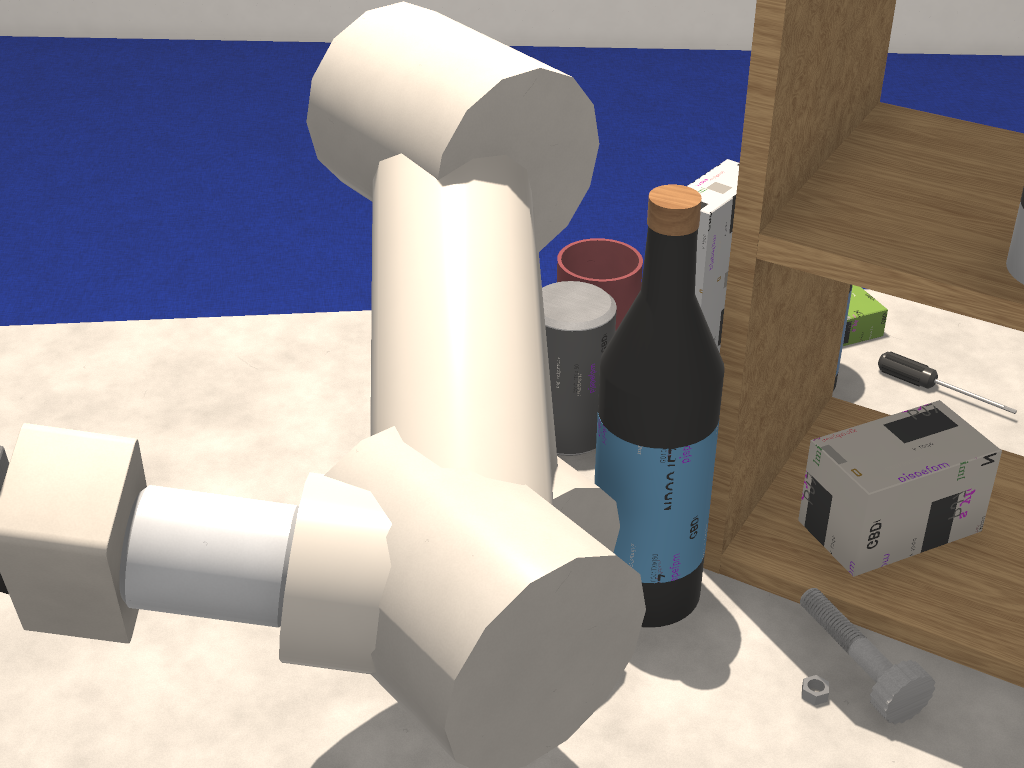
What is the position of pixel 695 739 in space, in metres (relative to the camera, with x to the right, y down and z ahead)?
(0.112, 0.217, 0.878)

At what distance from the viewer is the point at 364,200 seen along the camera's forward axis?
3025mm

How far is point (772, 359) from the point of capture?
95.5cm

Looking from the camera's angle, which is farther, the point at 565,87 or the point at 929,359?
the point at 929,359

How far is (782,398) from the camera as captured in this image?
1.01m

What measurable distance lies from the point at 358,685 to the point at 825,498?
0.34 meters

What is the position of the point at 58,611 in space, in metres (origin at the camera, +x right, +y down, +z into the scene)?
(-0.185, 0.093, 0.585)

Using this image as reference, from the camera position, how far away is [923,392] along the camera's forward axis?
1.18 m

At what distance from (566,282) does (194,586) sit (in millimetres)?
567

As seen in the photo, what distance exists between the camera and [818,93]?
86.7 centimetres

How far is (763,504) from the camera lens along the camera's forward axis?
103.6 cm

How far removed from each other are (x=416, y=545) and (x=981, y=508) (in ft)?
1.88

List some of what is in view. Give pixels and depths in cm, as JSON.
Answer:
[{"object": "bolt", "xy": [893, 683], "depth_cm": 87.1}, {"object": "can", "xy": [576, 359], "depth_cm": 105.3}]

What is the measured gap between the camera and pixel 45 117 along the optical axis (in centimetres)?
335.6

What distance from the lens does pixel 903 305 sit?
1291 millimetres

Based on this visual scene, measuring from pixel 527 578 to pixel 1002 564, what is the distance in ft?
1.86

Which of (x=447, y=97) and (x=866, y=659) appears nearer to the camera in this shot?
(x=447, y=97)

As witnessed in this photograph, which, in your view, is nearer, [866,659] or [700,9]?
[866,659]
